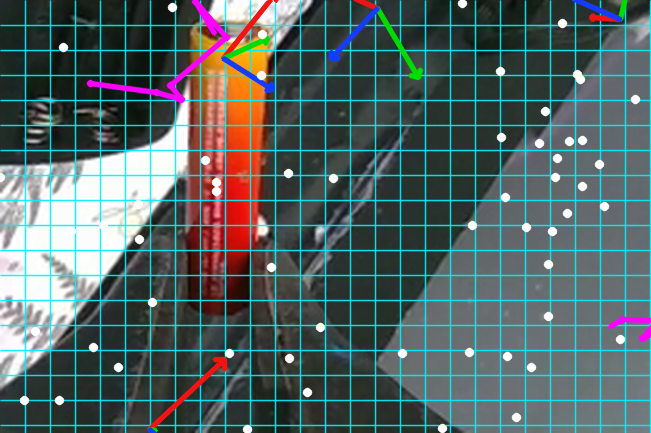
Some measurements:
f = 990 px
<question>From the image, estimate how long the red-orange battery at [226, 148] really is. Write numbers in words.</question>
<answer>Four centimetres</answer>
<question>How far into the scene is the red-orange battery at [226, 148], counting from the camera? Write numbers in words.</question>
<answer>Thirteen centimetres</answer>
